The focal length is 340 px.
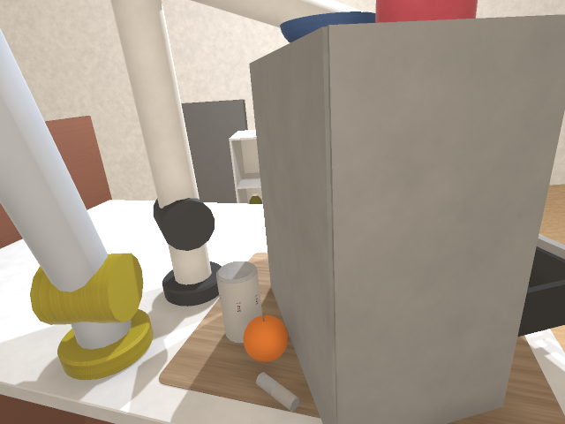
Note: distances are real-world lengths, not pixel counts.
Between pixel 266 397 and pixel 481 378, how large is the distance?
26.9 cm

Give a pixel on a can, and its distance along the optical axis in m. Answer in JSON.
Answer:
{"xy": [238, 297], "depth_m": 0.530}

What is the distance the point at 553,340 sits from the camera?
52.5 centimetres

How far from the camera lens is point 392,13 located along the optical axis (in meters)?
0.30

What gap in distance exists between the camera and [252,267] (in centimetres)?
55.4

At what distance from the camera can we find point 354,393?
1.177 ft

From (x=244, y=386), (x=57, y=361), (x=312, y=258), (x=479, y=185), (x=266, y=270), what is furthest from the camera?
(x=266, y=270)

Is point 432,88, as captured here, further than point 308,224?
No

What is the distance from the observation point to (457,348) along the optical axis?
1.224 feet

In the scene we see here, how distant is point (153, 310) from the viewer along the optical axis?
0.67 meters

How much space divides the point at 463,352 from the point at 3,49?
58.2 cm

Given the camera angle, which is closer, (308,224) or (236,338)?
(308,224)

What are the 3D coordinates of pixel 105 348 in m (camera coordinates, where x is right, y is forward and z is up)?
(-0.273, 0.529, -0.210)

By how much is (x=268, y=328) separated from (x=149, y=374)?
196mm

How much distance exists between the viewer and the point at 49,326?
2.127ft

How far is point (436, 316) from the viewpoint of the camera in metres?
0.35

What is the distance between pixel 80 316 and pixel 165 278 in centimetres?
22.3

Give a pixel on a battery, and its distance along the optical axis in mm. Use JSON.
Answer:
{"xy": [277, 391], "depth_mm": 452}

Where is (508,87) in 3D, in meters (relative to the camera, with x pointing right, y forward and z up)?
(0.187, 0.283, 0.102)
